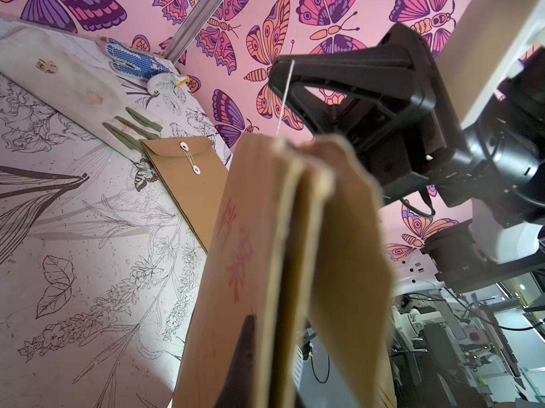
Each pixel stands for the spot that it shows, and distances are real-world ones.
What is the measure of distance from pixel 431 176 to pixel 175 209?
43.7 cm

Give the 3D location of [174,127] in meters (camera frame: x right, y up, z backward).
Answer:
(-0.255, 0.185, -0.576)

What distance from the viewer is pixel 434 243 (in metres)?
0.441

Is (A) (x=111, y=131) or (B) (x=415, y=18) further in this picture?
(B) (x=415, y=18)

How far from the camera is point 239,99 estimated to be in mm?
743

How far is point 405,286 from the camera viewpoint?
468 mm

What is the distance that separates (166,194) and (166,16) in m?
0.496

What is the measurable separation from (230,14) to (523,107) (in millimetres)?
748

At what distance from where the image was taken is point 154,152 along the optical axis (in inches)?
18.17

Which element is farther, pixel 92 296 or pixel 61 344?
pixel 92 296

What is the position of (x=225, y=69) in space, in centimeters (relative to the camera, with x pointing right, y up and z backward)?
(-15.4, 40.5, -72.3)

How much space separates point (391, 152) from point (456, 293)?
0.387m

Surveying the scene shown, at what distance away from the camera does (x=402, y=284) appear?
1.567ft

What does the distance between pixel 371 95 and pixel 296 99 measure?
0.044 metres

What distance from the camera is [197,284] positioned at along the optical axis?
424 millimetres

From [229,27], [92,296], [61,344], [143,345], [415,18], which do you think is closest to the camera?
[61,344]

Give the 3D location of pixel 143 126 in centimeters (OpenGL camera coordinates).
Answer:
(-28.1, 15.8, -48.0)

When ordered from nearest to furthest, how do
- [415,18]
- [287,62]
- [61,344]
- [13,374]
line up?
[287,62]
[13,374]
[61,344]
[415,18]

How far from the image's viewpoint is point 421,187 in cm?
15.3

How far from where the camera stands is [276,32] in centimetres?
65.0

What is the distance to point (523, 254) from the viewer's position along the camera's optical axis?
0.348 metres

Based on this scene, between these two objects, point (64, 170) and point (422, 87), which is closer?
point (422, 87)

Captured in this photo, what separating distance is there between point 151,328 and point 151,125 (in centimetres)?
38.4
